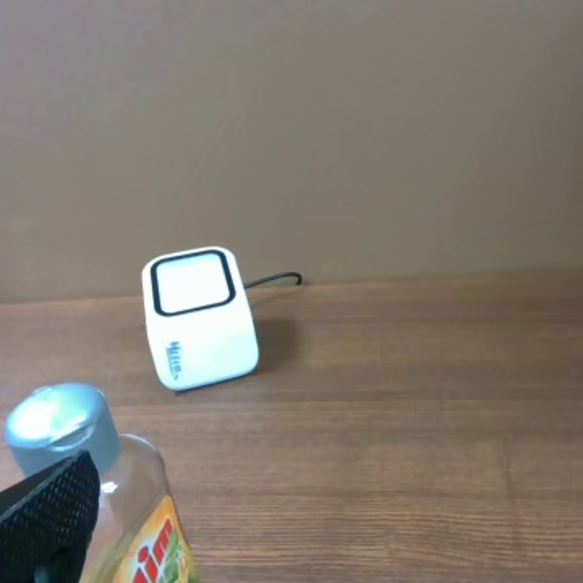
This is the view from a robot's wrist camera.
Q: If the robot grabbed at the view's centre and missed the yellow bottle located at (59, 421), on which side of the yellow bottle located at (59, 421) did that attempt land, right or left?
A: right
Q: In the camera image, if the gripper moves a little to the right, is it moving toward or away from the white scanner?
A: away from
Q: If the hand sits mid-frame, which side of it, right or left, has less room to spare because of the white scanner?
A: left
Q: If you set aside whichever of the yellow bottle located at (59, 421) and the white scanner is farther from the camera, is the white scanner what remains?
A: no
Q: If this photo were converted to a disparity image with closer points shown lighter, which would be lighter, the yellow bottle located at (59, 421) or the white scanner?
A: the yellow bottle
